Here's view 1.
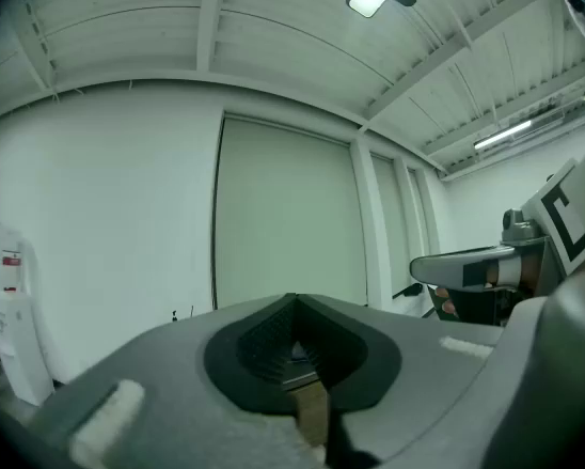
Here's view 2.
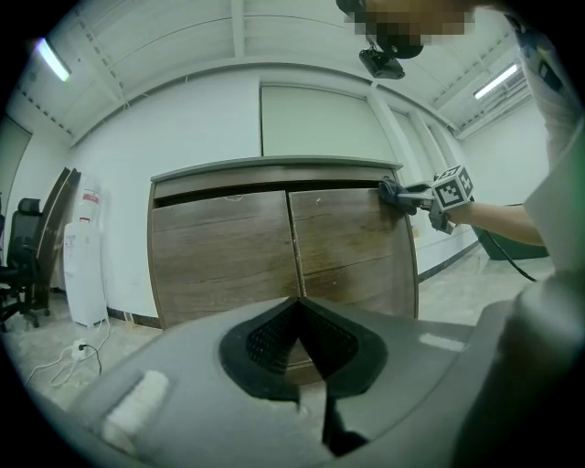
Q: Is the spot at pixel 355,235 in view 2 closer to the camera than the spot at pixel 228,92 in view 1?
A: Yes.
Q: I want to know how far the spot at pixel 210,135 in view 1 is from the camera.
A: Around 3.2 feet.
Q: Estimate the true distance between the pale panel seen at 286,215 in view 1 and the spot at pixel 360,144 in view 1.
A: Around 4.2 feet.
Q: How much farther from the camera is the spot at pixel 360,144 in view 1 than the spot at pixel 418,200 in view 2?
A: 4.6 feet.
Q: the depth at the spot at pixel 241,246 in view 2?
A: Around 0.9 feet.
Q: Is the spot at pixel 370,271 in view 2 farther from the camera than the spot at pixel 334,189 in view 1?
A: No.
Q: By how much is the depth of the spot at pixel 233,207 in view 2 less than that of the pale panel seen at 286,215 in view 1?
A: 3.5 feet.
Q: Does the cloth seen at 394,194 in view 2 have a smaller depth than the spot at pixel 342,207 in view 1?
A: Yes.
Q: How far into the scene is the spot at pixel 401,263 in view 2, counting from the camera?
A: Around 1.1 feet.
